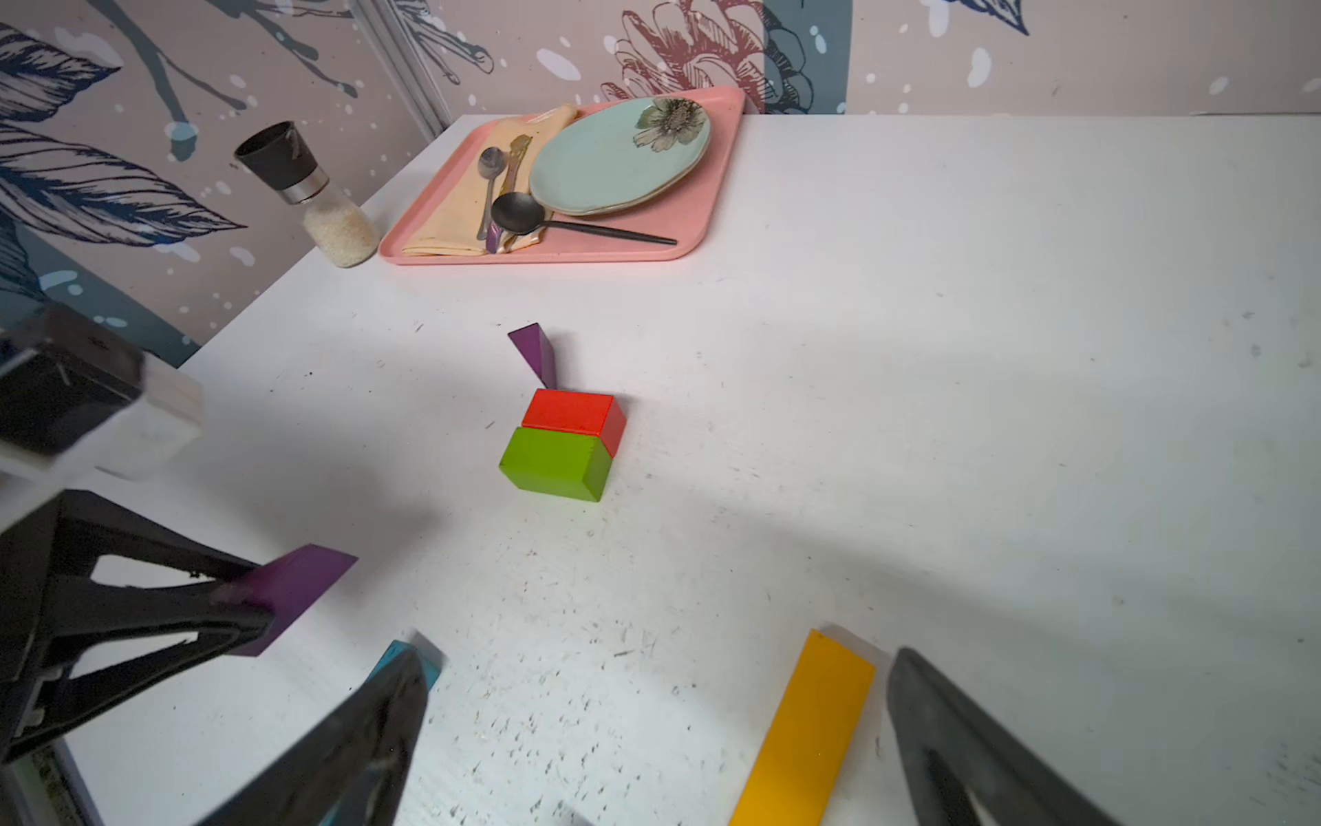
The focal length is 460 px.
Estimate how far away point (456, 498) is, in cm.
32.2
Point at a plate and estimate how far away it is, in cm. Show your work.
Location: (630, 150)
Edge pixels: (531, 192), (710, 121)
Size in pixels = sqrt((710 - 531)**2 + (192 - 121)**2) = 193 px
Actual size ~ 19.6 cm
Distance = focal length * actual size / size in pixels = 460 * 19.6 / 193 = 46.7 cm
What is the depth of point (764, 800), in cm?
18.6
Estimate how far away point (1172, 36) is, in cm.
35.1
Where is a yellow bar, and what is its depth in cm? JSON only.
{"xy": [795, 769], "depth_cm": 18.8}
